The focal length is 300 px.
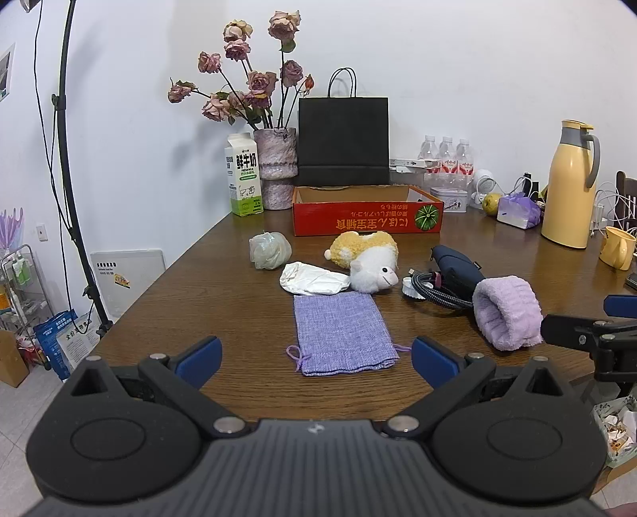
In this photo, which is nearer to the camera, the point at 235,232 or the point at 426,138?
the point at 235,232

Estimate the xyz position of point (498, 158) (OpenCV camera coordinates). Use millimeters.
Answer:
(639, -376, 859)

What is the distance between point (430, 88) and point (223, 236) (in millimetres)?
781

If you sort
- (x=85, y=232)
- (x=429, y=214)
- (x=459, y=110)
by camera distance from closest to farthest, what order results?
(x=429, y=214), (x=459, y=110), (x=85, y=232)

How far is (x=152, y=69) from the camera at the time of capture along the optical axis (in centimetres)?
77.0

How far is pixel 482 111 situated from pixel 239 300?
0.968 metres

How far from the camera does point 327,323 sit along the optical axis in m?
0.333

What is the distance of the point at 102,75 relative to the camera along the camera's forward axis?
75.8cm

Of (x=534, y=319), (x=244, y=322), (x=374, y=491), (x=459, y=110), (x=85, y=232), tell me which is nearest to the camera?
(x=374, y=491)

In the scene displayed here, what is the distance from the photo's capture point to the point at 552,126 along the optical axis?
0.777 metres

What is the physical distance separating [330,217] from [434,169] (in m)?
0.461

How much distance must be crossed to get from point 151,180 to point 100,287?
0.617m

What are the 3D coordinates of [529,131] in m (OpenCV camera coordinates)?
(0.779, -0.490, 0.802)

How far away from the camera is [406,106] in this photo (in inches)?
32.24

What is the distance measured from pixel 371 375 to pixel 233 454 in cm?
22.8

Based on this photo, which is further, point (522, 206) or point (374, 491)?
point (522, 206)

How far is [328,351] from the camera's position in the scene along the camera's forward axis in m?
0.280

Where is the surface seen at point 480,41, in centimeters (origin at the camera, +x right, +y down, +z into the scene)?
(56.5, -77.3, 68.8)

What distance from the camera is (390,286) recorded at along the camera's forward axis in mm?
376

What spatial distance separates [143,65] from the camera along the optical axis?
0.759 meters

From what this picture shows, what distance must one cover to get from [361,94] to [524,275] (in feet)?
2.338

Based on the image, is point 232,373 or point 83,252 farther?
point 83,252

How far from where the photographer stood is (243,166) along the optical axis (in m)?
0.767
